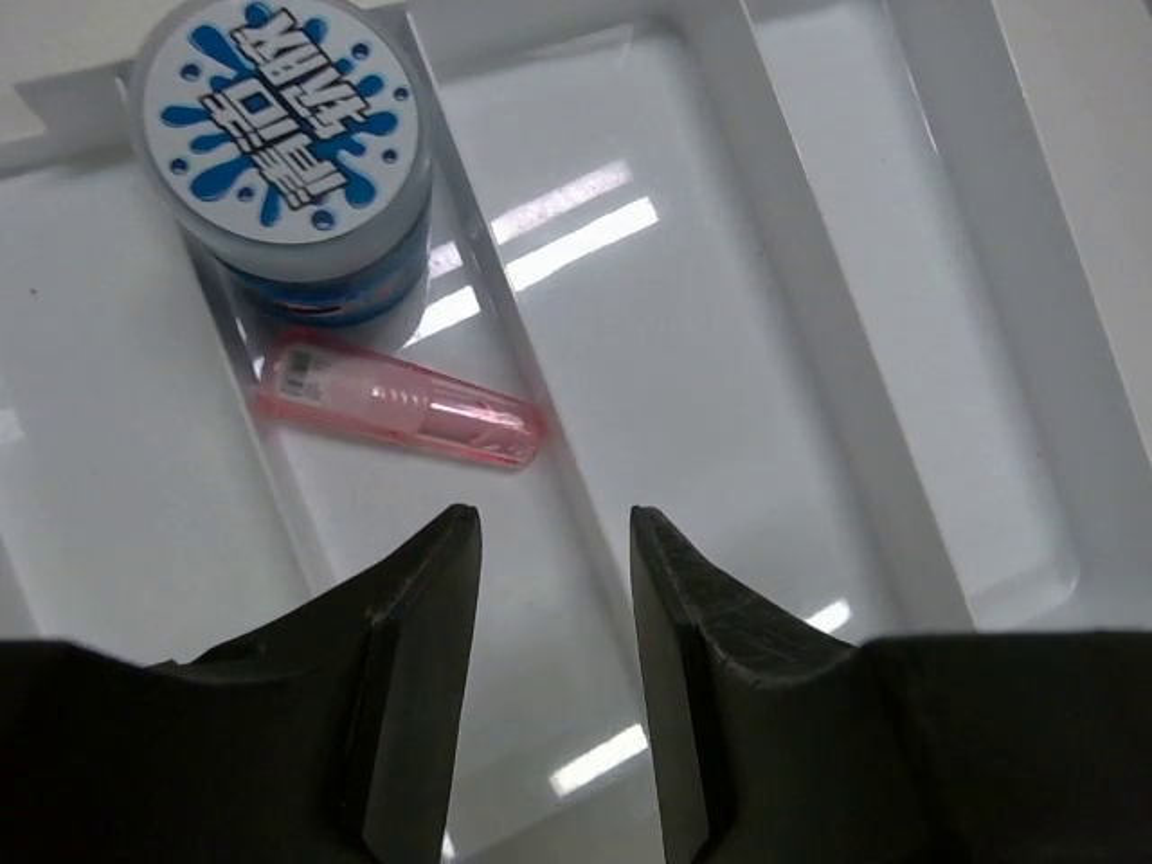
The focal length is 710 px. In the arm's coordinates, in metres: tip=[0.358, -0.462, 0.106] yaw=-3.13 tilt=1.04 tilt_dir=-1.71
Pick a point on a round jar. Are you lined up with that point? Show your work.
Round jar: pixel (278, 125)
Spot straight below the gripper: (500, 524)
Error right in the image ≈ -0.060 m
Error up in the image ≈ 0.088 m
Image right, in the arm's axes = (cos(yaw), sin(yaw)) = (cos(-3.13), sin(-3.13)) = (-1.000, -0.012)
Image up, in the arm's axes = (-sin(yaw), cos(yaw)) = (0.012, -1.000)
Move = error right × image right + error up × image up = -0.060 × (-1.000, -0.012) + 0.088 × (0.012, -1.000) = (0.061, -0.087) m
Target = tip + move = (0.358, -0.462) + (0.061, -0.087) = (0.419, -0.549) m
Length of the move = √(0.061² + (-0.087)²) = 0.106 m
Lined up (within 0.02 m)? 0.106 ≥ 0.02, so no
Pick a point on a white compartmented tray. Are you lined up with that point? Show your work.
White compartmented tray: pixel (758, 238)
Spot straight below the gripper: (500, 524)
Error right in the image ≈ 0.093 m
Error up in the image ≈ 0.104 m
Image right, in the arm's axes = (cos(yaw), sin(yaw)) = (cos(-3.13), sin(-3.13)) = (-1.000, -0.012)
Image up, in the arm's axes = (-sin(yaw), cos(yaw)) = (0.012, -1.000)
Move = error right × image right + error up × image up = 0.093 × (-1.000, -0.012) + 0.104 × (0.012, -1.000) = (-0.092, -0.105) m
Target = tip + move = (0.358, -0.462) + (-0.092, -0.105) = (0.266, -0.567) m
Length of the move = √((-0.092)² + (-0.105)²) = 0.140 m
Lined up (within 0.02 m)? 0.140 ≥ 0.02, so no
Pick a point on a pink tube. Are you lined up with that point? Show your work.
Pink tube: pixel (333, 386)
Spot straight below the gripper: (500, 524)
Error right in the image ≈ -0.053 m
Error up in the image ≈ 0.042 m
Image right, in the arm's axes = (cos(yaw), sin(yaw)) = (cos(-3.13), sin(-3.13)) = (-1.000, -0.012)
Image up, in the arm's axes = (-sin(yaw), cos(yaw)) = (0.012, -1.000)
Move = error right × image right + error up × image up = -0.053 × (-1.000, -0.012) + 0.042 × (0.012, -1.000) = (0.054, -0.041) m
Target = tip + move = (0.358, -0.462) + (0.054, -0.041) = (0.412, -0.503) m
Length of the move = √(0.054² + (-0.041)²) = 0.068 m
Lined up (within 0.02 m)? 0.068 ≥ 0.02, so no
